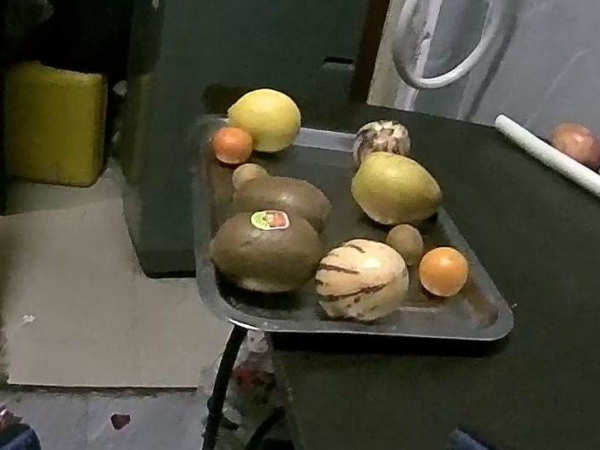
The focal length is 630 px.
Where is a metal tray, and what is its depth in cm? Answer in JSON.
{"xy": [483, 322], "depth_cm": 39.7}
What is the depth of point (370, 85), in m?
1.04
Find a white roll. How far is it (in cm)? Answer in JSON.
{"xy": [578, 173], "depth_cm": 65.2}
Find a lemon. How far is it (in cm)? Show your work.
Pixel: (264, 118)
Edges: (242, 95), (292, 144)
Span in pixels = √((292 - 242)² + (144 - 95)²) = 70 px
True span ≈ 6.1 cm
Distance = focal length × true span / span in pixels = 630 × 6.1 / 70 = 54.9 cm
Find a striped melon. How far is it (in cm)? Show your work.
Pixel: (360, 281)
Edges: (315, 274), (409, 286)
Span in pixels = √((409 - 315)² + (286 - 274)²) = 95 px
True span ≈ 5.5 cm
Distance = focal length × true span / span in pixels = 630 × 5.5 / 95 = 36.5 cm
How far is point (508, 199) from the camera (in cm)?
58.5
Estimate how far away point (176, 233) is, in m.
1.55
